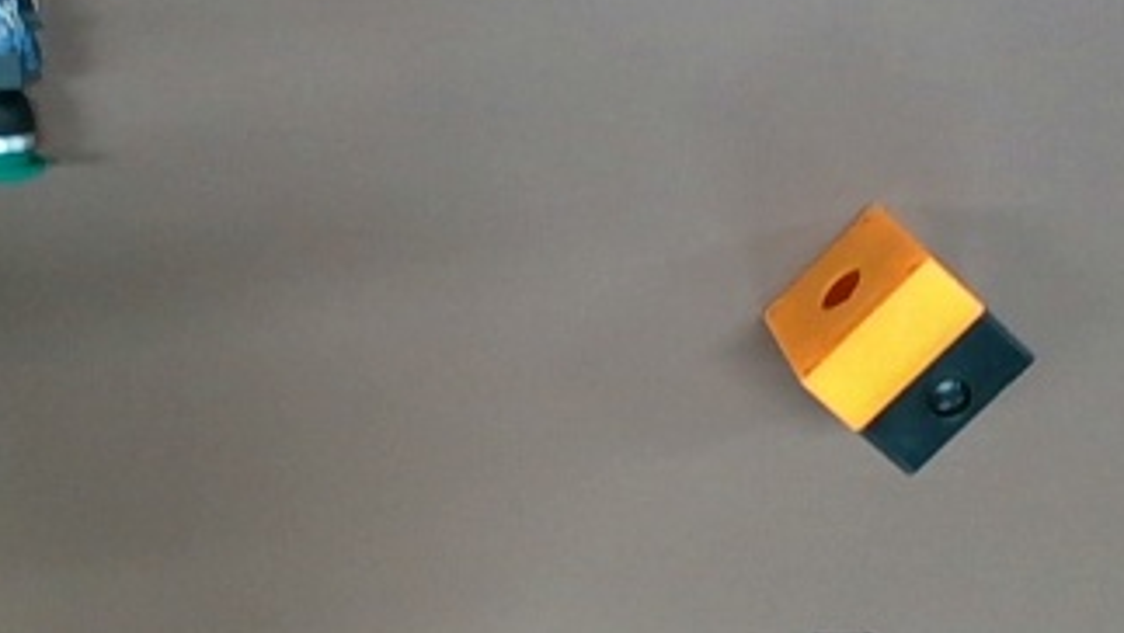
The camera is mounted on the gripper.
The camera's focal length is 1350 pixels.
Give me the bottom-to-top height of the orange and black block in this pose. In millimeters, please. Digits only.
77
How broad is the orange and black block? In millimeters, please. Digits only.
92
